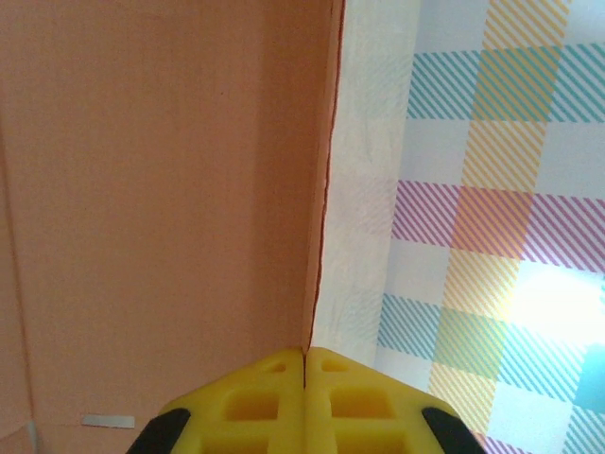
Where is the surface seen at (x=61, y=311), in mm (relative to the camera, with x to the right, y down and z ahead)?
(-84, 30, 131)

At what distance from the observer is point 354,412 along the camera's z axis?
73mm

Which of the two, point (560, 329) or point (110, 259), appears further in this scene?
point (560, 329)

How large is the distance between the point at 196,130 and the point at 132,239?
0.146ft

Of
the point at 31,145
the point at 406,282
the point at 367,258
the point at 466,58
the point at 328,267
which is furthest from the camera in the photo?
the point at 406,282

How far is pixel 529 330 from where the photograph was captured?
48.6 cm

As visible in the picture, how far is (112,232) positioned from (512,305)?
0.516 m

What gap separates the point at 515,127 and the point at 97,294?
505 mm

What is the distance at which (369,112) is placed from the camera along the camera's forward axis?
1.248 ft

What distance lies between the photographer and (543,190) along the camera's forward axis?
1.511 ft

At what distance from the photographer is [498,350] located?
1.664 ft

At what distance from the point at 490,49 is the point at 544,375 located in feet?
1.409

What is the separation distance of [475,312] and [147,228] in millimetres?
504

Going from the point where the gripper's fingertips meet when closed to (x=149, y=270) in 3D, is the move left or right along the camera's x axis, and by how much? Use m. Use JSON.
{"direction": "left", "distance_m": 0.053}

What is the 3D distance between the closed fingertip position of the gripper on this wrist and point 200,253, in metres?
0.054

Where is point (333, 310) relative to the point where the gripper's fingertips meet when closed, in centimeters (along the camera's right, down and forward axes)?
(3.5, 4.9, 28.8)

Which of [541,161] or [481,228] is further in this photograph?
[481,228]

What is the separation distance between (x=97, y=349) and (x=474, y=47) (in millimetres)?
534

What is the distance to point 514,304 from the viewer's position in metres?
0.491

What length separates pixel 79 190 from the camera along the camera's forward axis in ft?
0.409

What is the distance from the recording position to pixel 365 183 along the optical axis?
403 millimetres

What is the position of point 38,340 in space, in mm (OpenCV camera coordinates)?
(-93, 40, 131)

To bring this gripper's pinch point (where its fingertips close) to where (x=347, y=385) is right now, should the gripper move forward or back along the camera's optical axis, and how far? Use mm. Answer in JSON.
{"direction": "back", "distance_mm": 22}

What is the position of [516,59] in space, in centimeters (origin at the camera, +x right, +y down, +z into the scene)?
(27.2, -21.0, 45.7)

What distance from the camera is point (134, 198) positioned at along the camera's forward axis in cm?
12.6

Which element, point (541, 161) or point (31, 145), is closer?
point (31, 145)

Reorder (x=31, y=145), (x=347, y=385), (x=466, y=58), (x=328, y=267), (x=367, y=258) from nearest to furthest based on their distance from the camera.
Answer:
(x=347, y=385) < (x=31, y=145) < (x=328, y=267) < (x=367, y=258) < (x=466, y=58)
